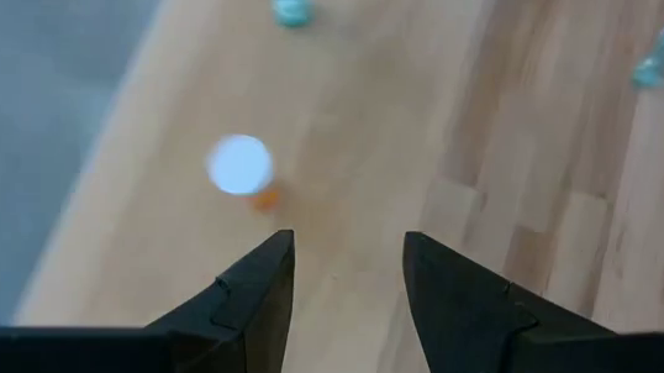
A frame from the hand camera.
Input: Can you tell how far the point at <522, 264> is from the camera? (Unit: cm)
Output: The camera is 37.5 centimetres from the point at <522, 264>.
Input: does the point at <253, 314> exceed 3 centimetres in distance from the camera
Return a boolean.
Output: true
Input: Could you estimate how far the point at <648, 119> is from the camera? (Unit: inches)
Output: Looks like 15.8 inches.
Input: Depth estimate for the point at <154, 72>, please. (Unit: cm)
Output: 23.9 centimetres, roughly.
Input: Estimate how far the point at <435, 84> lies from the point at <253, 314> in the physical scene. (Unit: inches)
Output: ~8.4 inches
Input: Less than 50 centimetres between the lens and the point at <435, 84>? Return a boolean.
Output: true
